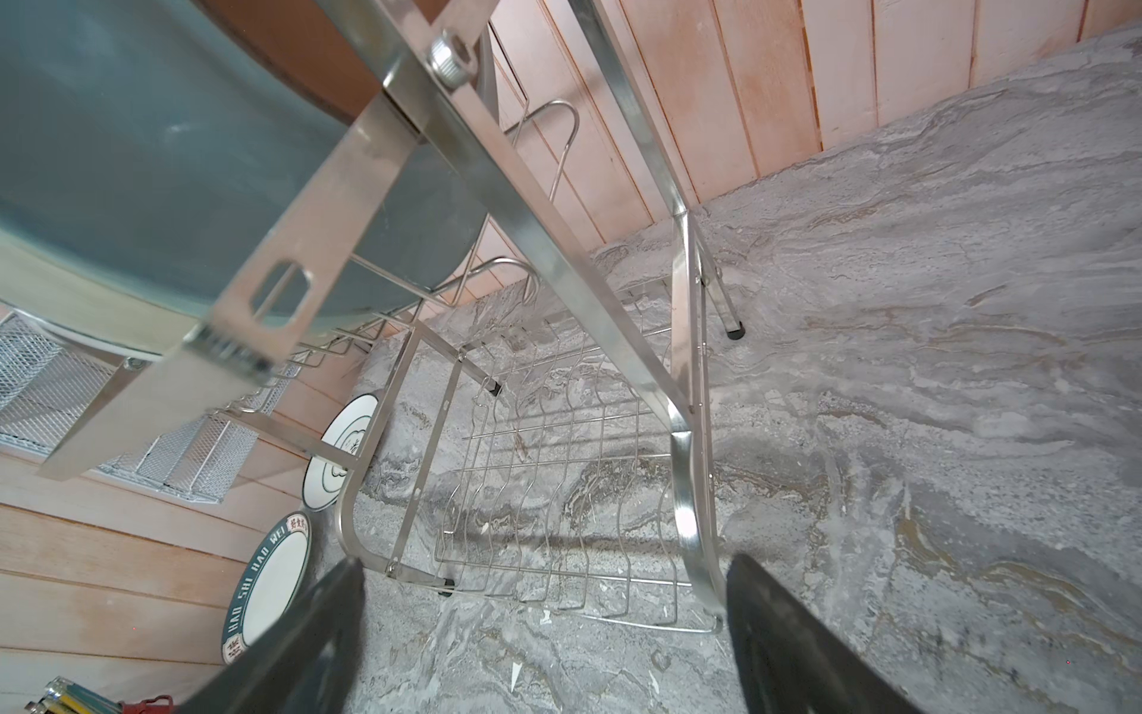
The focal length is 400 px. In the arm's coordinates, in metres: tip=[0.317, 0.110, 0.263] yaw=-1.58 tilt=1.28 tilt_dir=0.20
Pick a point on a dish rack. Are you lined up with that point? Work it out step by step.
Dish rack: at (565, 522)
Going straight down, the gripper lands at: (778, 677)
Gap right in the picture ≈ -0.148 m
Gap up in the picture ≈ 0.123 m
Picture right, in the arm's axes = (cos(yaw), sin(yaw)) = (cos(-1.58), sin(-1.58)) = (-0.009, -1.000)
Picture up, in the arm's axes = (-sin(yaw), cos(yaw)) = (1.000, -0.009)
Move = gap right * picture right + gap up * picture up = -0.148 * (-0.009, -1.000) + 0.123 * (1.000, -0.009) = (0.124, 0.147) m
New position = tip + move = (0.317, 0.110) + (0.124, 0.147) = (0.441, 0.257) m
Length of the move = sqrt(0.124^2 + 0.147^2) = 0.192 m
Lined up (within 0.02 m)? 0.192 >= 0.02, so no
